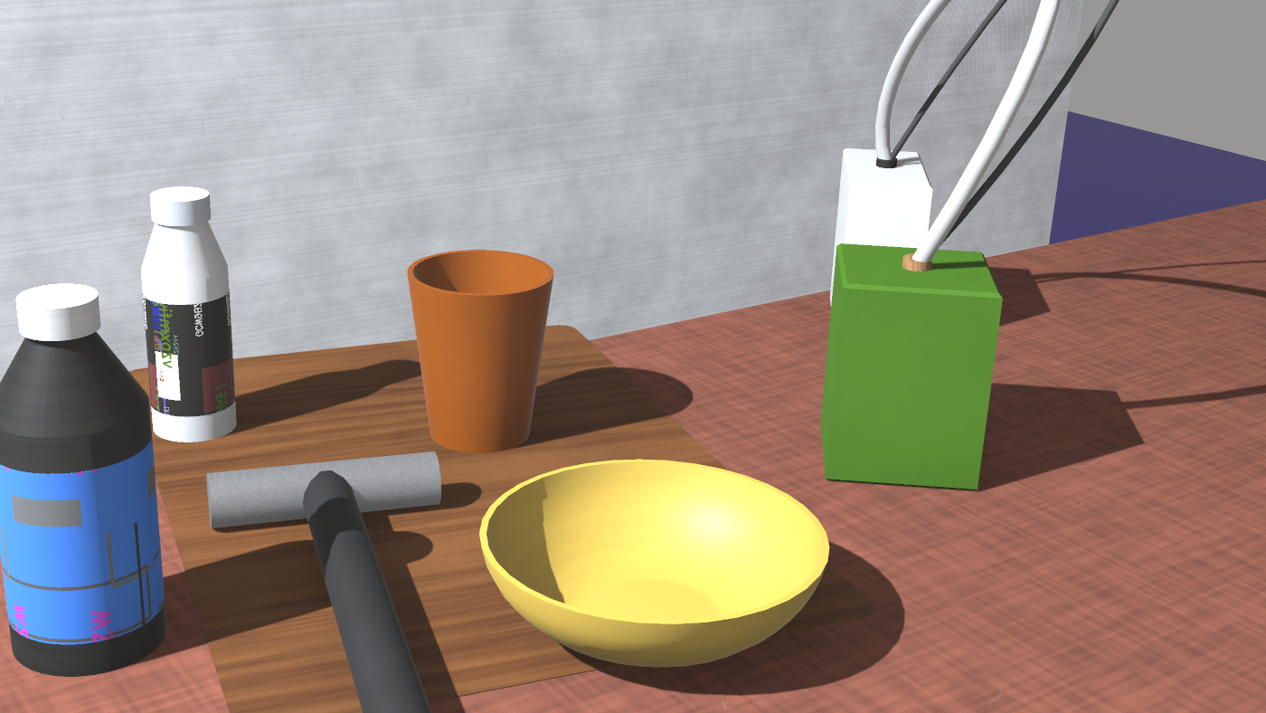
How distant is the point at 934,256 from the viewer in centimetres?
84.3

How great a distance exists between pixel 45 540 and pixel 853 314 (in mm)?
399

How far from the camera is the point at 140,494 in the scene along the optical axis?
626mm

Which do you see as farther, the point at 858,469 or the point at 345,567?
the point at 858,469

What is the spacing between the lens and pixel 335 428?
2.851 feet

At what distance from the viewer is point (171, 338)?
0.823 metres

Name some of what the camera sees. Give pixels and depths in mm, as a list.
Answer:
- hammer (344,553): 685 mm
- bowl (653,559): 729 mm

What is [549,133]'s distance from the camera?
4.494 feet

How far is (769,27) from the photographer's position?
1477 mm

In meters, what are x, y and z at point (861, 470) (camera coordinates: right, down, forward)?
(0.120, 0.060, 0.827)

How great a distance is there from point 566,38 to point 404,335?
29.0 centimetres

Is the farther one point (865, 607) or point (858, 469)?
point (858, 469)

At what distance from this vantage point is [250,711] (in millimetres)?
615

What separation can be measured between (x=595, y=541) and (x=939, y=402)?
20.3cm

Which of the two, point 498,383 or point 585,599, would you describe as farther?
point 498,383

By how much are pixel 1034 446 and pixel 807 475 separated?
0.465 ft

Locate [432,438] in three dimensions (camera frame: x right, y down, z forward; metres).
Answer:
(-0.110, 0.045, 0.860)

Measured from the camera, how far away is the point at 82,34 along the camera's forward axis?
1112mm
